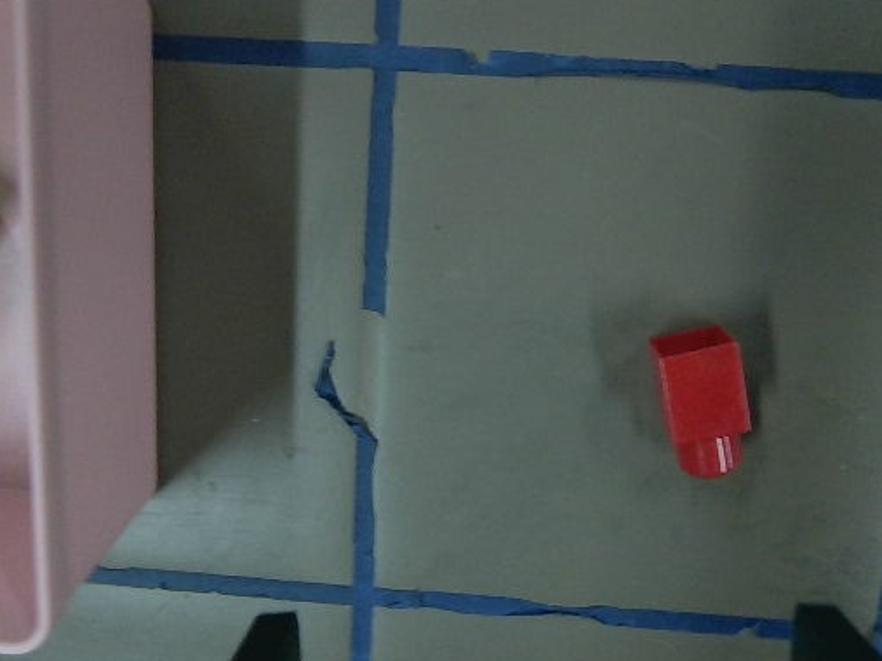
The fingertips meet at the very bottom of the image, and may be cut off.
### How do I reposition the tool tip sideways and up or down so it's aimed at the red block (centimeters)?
7.4 right, 1.9 up

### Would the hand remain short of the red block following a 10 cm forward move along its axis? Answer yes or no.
yes

